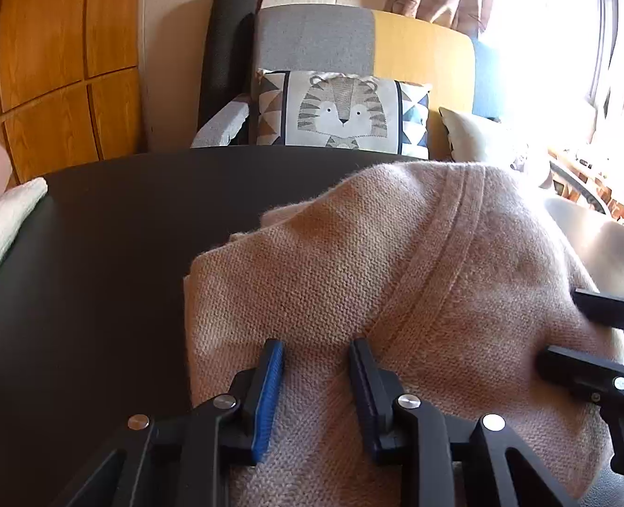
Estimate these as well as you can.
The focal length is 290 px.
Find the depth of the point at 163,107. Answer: approx. 101.5 centimeters
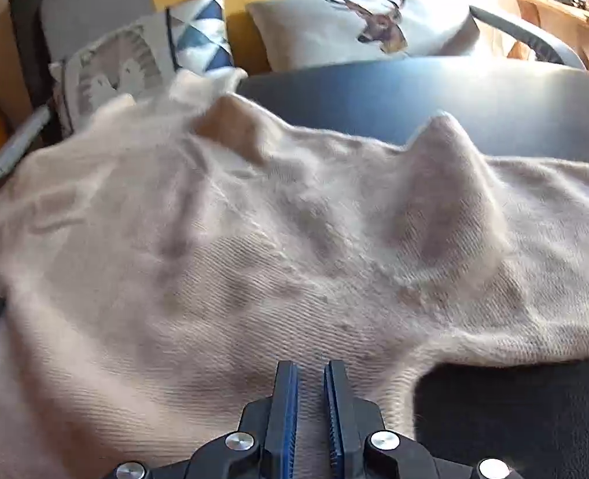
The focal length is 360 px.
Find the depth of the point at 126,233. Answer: approx. 22.4 centimeters
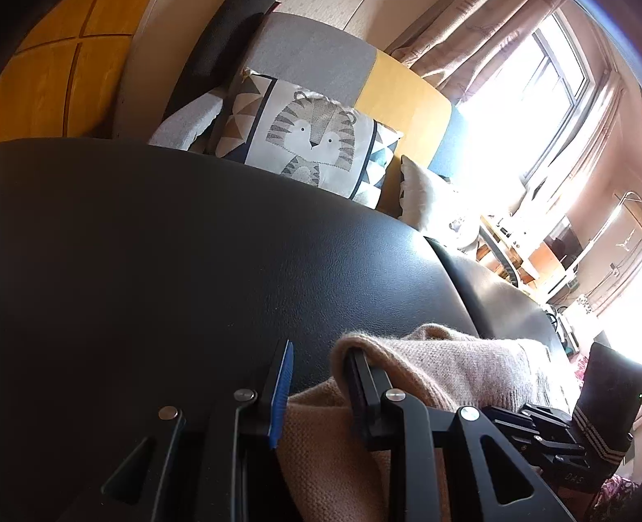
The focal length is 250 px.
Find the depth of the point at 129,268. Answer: approx. 12.4 centimeters
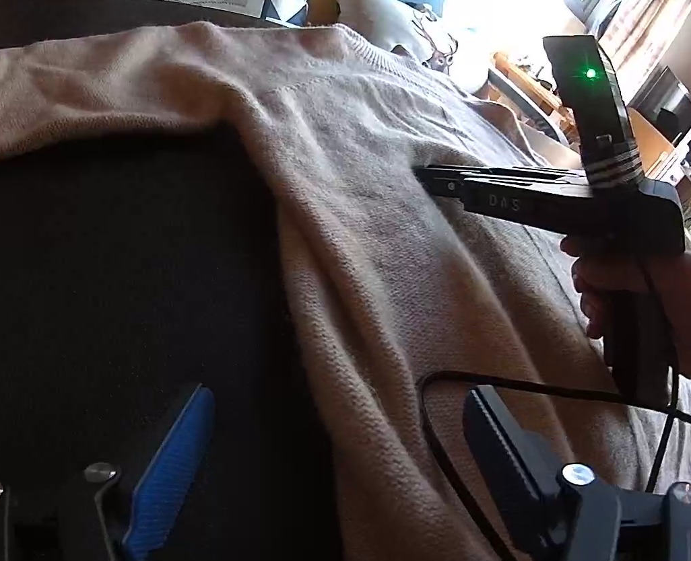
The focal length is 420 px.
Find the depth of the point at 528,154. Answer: approx. 46.0 centimeters
